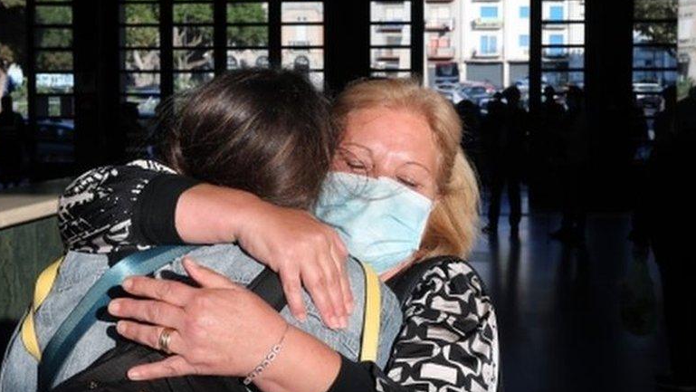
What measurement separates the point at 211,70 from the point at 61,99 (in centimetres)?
249

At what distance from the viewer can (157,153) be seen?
246 cm

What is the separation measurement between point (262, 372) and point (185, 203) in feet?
1.01

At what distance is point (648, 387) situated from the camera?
982cm

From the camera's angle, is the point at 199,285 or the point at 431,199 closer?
the point at 199,285

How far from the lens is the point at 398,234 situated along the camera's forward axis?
8.45ft

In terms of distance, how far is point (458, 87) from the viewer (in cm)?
7320

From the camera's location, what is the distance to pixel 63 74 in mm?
25019

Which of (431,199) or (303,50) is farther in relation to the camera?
(303,50)

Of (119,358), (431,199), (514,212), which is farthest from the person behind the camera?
(514,212)

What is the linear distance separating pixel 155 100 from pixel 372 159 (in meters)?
22.1

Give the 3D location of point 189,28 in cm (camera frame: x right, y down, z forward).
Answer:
(-244, -257, 2481)

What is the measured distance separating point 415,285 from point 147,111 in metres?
22.8

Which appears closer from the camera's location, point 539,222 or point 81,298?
point 81,298

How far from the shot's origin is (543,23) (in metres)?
22.9

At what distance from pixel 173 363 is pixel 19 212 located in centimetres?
361

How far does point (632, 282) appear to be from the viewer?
9544 mm

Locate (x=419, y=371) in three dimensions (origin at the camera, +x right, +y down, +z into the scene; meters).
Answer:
(0.10, 0.25, 2.29)

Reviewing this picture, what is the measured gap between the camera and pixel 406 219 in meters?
2.59

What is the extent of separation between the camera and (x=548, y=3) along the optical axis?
23666mm

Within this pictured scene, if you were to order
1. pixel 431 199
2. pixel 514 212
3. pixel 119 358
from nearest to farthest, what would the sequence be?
1. pixel 119 358
2. pixel 431 199
3. pixel 514 212

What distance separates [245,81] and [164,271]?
0.31 metres

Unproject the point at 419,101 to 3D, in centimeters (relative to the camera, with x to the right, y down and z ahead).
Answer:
(12, -16, 280)
